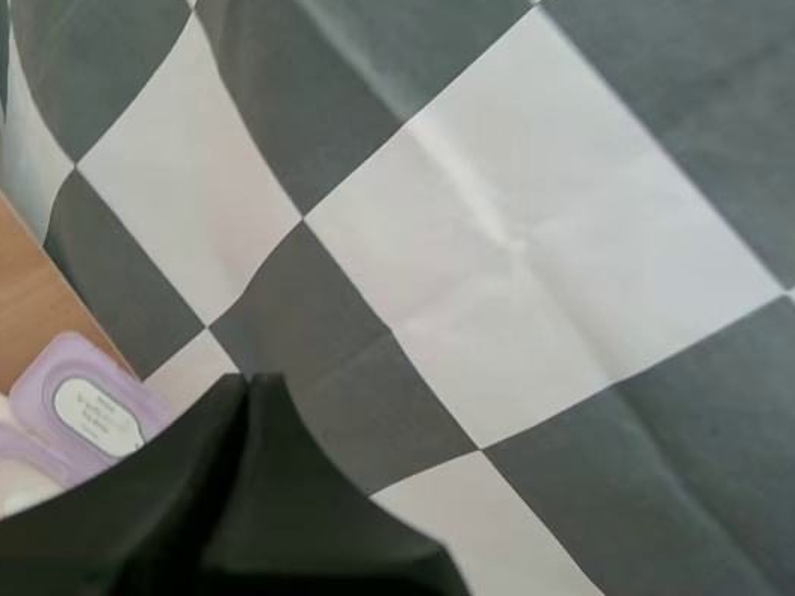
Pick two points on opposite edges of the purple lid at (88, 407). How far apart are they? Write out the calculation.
True size: about 6.5 cm
Opposite edges: (56, 447), (120, 368)
Apparent size = sqrt((120 - 56)^2 + (447 - 368)^2) = 102 px
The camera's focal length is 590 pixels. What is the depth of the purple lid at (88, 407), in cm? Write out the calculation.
Depth = focal length * true size / apparent size = 590 * 6.5 / 102 = 37.6 cm
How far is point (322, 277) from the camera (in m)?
0.338
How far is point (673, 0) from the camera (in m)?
0.227
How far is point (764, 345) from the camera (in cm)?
23.5
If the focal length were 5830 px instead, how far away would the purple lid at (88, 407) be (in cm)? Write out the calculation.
Depth = focal length * true size / apparent size = 5830 * 6.5 / 102 = 371.5 cm
